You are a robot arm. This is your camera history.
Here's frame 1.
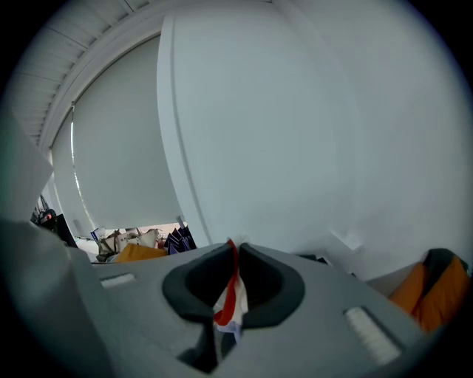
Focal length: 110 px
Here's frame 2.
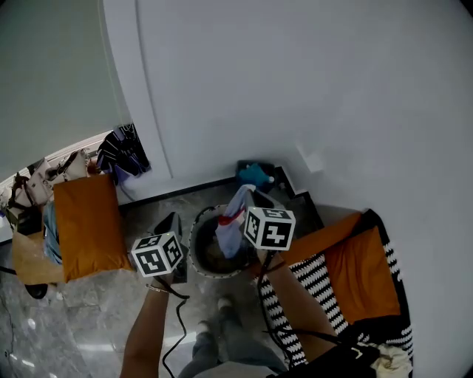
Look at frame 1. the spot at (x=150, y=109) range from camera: 541 mm
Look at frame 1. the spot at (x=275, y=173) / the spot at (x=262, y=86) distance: 461 mm
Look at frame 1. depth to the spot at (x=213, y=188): 565 mm
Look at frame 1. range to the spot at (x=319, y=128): 505 mm
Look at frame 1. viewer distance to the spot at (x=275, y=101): 466 mm
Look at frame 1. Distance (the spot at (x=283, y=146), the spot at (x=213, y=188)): 419 mm
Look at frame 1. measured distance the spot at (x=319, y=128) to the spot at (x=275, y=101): 285 mm
